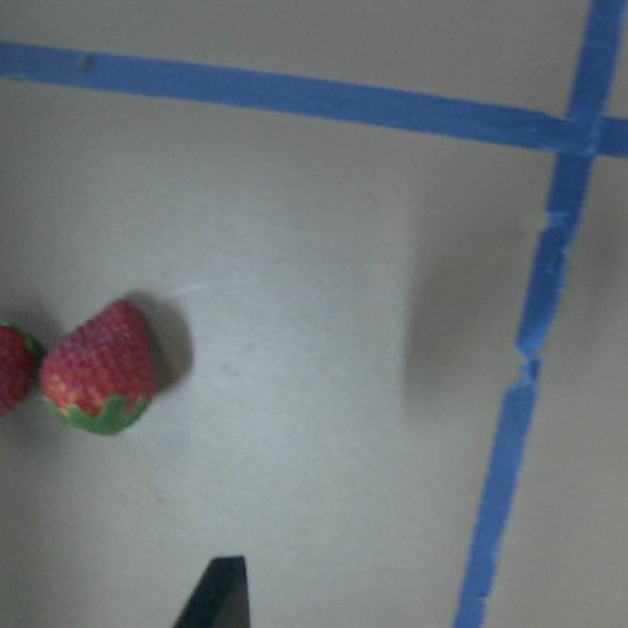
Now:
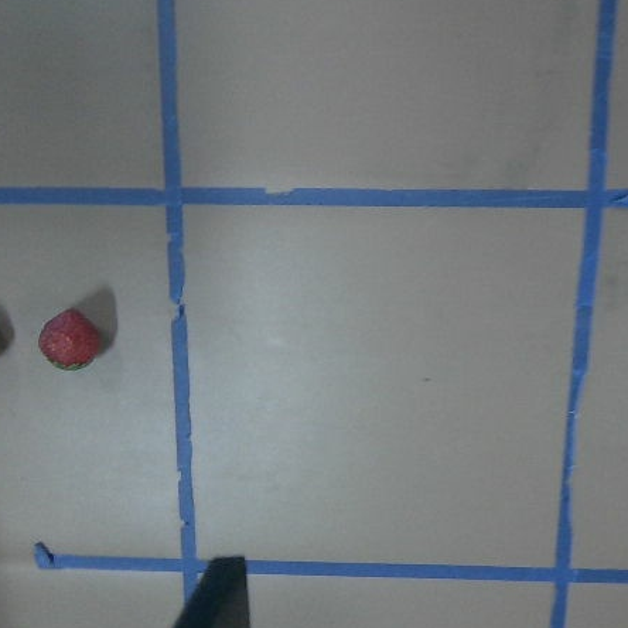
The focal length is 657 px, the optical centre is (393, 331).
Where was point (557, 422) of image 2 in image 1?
out of view
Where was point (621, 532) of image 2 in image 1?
out of view
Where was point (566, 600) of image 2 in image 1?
out of view
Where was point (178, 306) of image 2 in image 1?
[529, 362]
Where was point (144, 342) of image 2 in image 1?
[444, 419]
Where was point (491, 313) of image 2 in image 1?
out of view
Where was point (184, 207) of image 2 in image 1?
[598, 160]
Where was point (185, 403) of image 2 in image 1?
[498, 541]
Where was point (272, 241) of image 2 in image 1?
out of view
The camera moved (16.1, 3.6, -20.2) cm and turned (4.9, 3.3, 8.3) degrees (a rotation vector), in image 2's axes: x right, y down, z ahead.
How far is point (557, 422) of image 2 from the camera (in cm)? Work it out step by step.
Match in image 1: out of view, so can't triangulate
Estimated depth ~ 40.4 cm
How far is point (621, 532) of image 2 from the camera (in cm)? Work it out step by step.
Match in image 1: out of view, so can't triangulate
Estimated depth ~ 41.7 cm
